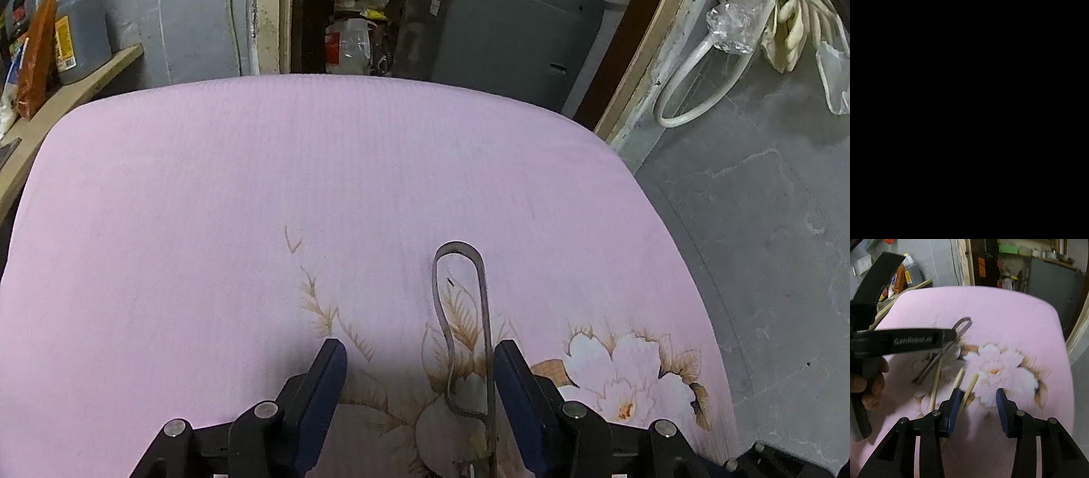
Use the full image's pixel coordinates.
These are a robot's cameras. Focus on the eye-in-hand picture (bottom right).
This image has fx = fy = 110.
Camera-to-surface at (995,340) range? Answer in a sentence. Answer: I'd estimate 6.4 in.
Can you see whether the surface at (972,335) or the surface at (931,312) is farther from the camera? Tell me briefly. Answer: Farther: the surface at (931,312)
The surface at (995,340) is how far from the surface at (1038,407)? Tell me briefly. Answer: 4.3 in or so.
